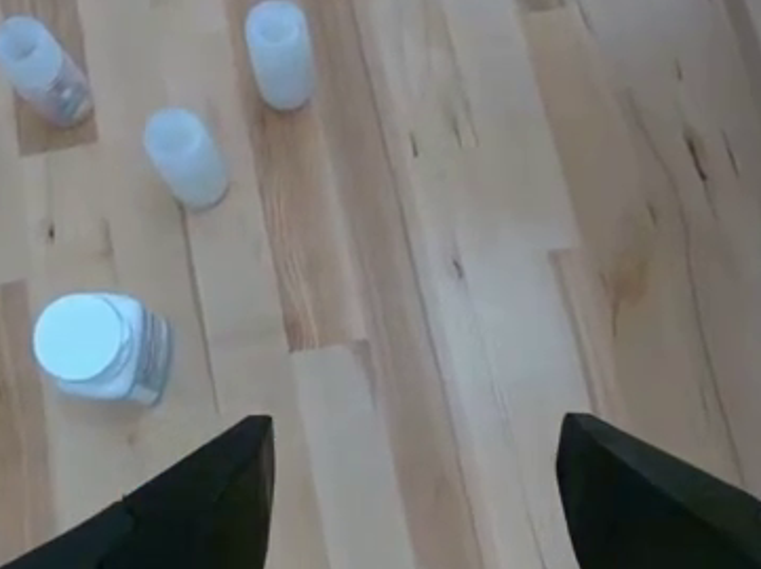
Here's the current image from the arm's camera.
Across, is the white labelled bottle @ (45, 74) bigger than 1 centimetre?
Yep.
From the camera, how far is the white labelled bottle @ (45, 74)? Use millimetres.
The camera is 353 millimetres from the white labelled bottle @ (45, 74).
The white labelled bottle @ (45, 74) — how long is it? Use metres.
It's about 0.064 metres long.
